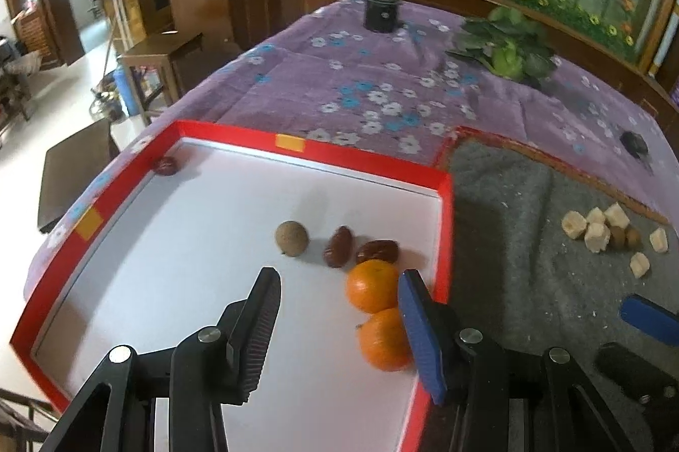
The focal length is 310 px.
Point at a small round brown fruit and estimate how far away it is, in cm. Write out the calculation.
Pixel: (290, 236)
Edges: (283, 222), (300, 254)
Size in pixels = sqrt((300 - 283)**2 + (254 - 222)**2) = 36 px
Physical size ~ 2.3 cm
Depth = focal length * physical size / size in pixels = 310 * 2.3 / 36 = 19.8 cm
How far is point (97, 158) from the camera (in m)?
0.626
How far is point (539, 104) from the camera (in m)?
0.368
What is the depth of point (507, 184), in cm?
26.2
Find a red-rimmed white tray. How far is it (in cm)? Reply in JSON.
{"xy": [323, 444], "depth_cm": 12.7}
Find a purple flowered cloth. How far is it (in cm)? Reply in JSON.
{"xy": [329, 79], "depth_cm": 36.3}
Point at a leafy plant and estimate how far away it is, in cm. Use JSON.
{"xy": [506, 41], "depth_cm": 36.4}
